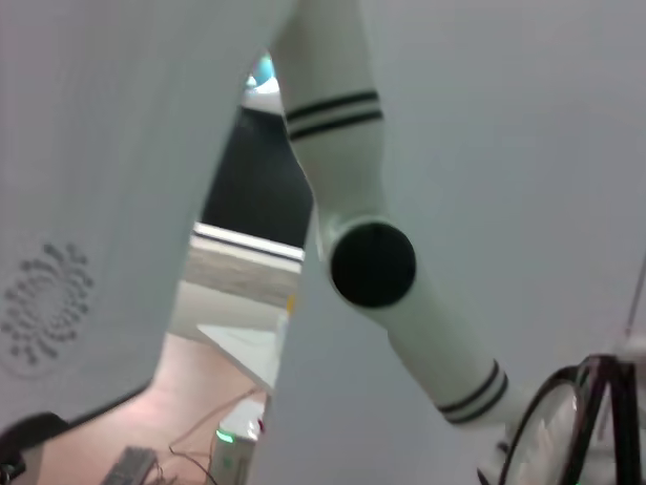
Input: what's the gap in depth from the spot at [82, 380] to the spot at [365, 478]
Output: 463 mm
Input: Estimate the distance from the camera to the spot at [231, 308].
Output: 2148 mm
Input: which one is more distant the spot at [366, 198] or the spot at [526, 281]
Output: The spot at [526, 281]
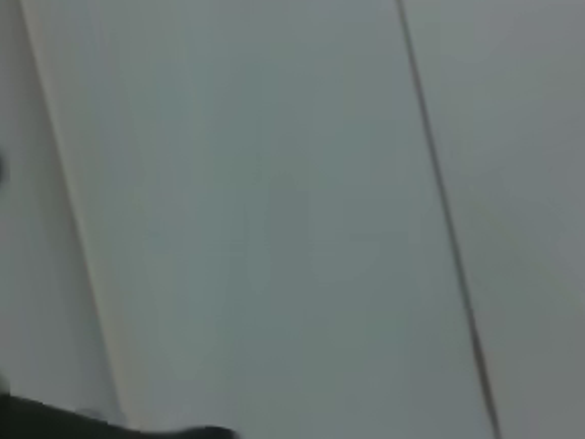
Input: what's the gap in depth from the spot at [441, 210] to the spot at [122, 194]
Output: 279 mm
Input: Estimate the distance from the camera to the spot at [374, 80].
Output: 702 mm
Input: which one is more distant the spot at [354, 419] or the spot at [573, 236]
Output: The spot at [354, 419]
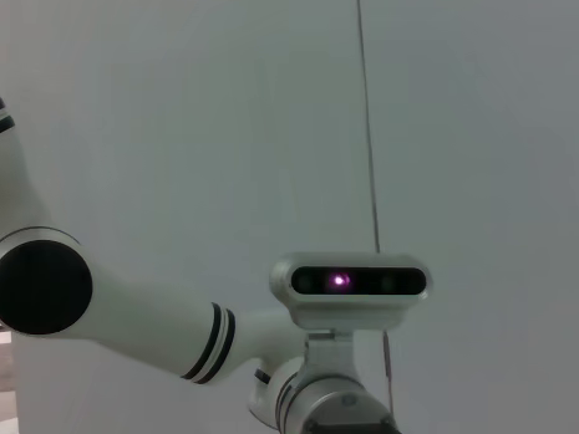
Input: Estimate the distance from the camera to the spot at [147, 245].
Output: 680 mm
